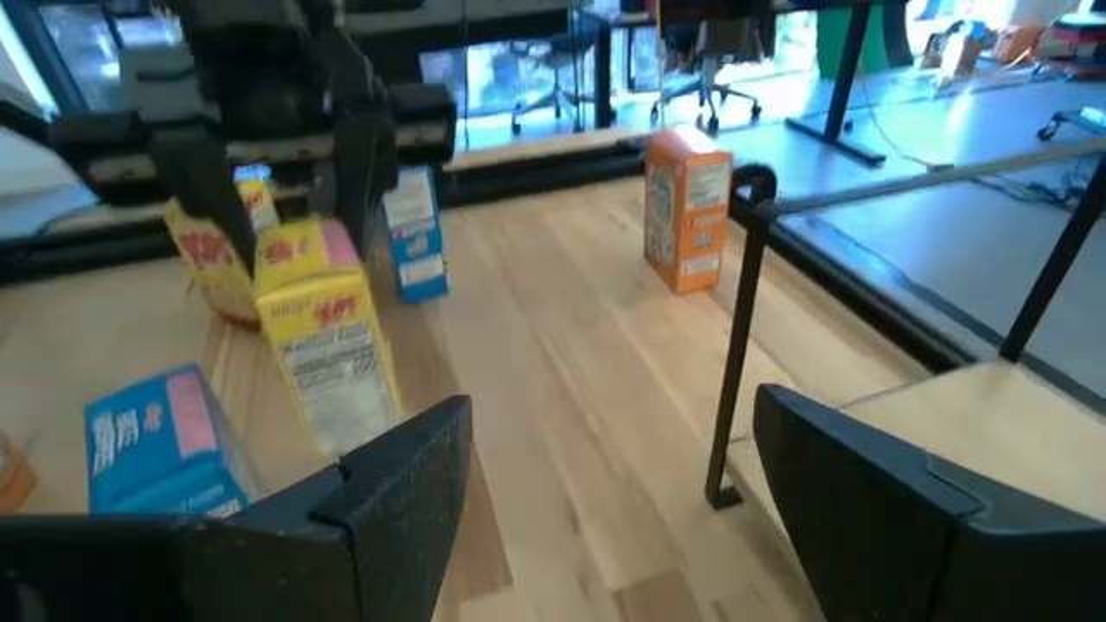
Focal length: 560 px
**Give me the range from the camera to the yellow box at [320, 322]. Answer in millimeters.**
229 mm

**Give me the range from the camera to the blue cereal box at [408, 201]. Answer in millimeters.**
441 mm

**Give me the range from the camera to the orange box at [688, 166]. Answer in millimeters.**
421 mm

**Can I get the width of the orange box at [688, 166] in millimeters?**
70 mm

